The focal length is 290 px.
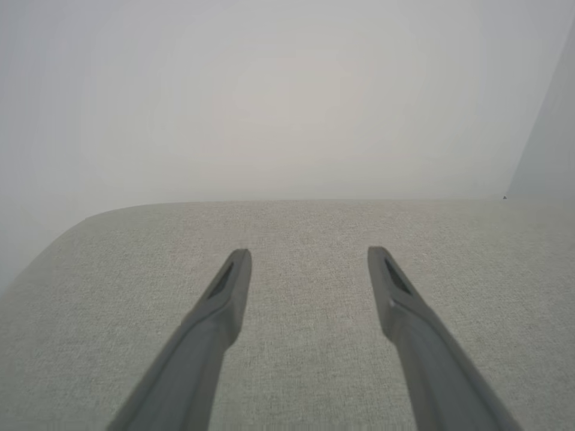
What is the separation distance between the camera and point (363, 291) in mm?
277

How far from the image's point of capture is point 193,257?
34.0 cm

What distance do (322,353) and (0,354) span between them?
0.864 feet

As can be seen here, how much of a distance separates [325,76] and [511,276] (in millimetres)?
458

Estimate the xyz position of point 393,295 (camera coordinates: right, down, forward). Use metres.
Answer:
(0.029, 0.022, 0.079)

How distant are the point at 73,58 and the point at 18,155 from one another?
24.6 cm

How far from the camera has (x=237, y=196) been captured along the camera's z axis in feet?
2.20

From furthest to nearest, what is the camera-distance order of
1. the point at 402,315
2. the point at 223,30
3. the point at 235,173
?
the point at 235,173, the point at 223,30, the point at 402,315

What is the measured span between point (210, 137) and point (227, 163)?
0.204 ft

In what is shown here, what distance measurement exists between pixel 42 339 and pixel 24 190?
0.56 m

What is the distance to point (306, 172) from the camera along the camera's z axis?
0.66 metres

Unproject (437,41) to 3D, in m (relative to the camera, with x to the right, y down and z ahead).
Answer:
(0.288, -0.336, 0.525)

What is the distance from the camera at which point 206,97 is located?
0.57 m

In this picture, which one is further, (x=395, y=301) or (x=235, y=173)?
(x=235, y=173)

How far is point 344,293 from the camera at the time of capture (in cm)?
27.6

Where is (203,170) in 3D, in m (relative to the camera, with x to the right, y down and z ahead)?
(-0.178, -0.097, 0.647)

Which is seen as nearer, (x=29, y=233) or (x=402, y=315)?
(x=402, y=315)

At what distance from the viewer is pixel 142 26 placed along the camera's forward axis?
0.51 metres

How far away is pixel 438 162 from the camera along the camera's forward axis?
2.143 ft

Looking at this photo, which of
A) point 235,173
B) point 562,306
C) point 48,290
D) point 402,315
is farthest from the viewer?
point 235,173

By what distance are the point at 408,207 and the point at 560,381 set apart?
0.891 ft

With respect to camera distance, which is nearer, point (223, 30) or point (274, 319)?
point (274, 319)

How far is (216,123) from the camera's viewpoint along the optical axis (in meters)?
0.60
